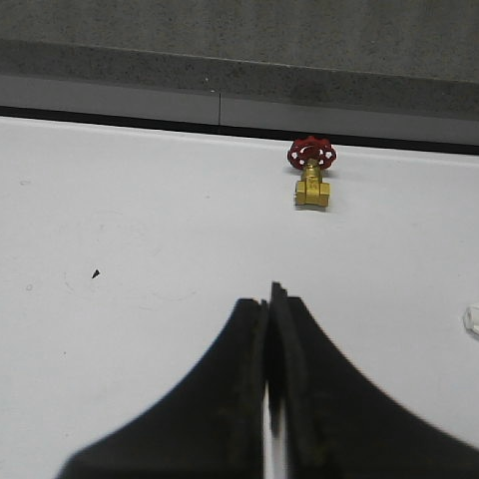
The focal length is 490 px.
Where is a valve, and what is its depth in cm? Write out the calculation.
Position in the image: (311, 155)
Endpoints: (309, 203), (312, 135)
Size in pixels = √((312 - 309)² + (203 - 135)²) = 68 px
Physical size ≈ 7.4 cm
Depth = focal length × physical size / size in pixels = 490 × 7.4 / 68 = 53.3 cm
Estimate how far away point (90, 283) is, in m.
0.410
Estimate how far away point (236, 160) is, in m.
0.556
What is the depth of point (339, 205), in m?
0.511
